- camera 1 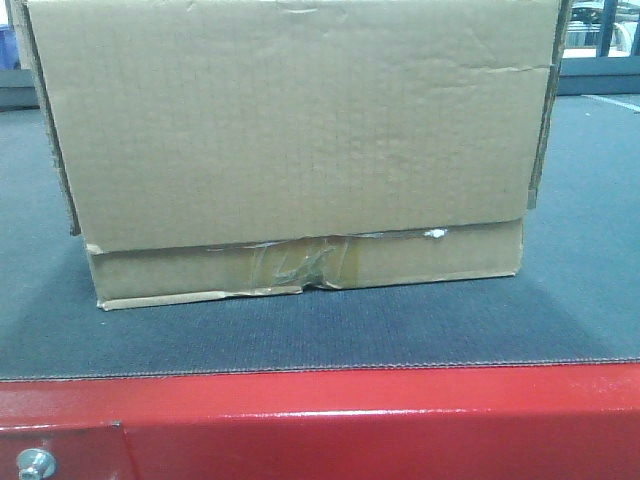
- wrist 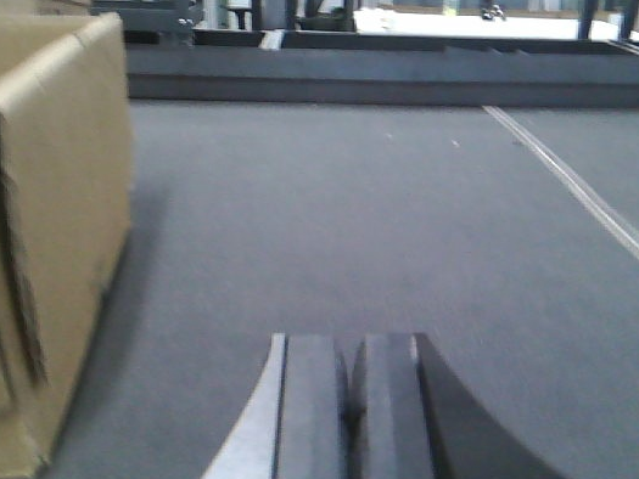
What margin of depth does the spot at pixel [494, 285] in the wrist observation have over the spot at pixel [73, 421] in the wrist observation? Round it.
Close to 13 centimetres.
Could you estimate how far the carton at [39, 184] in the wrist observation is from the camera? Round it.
Maybe 29 centimetres.
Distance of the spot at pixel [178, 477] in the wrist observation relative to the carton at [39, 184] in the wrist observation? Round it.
I'd say 16 centimetres.
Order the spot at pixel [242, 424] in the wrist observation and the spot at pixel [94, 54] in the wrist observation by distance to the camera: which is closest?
Going with the spot at pixel [242, 424] in the wrist observation.
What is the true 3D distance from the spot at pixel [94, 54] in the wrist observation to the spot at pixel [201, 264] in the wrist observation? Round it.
About 19 centimetres.
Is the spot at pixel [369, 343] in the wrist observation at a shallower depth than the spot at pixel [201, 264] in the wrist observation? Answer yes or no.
Yes.
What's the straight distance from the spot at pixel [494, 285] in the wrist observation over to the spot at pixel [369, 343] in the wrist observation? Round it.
Approximately 40 centimetres.
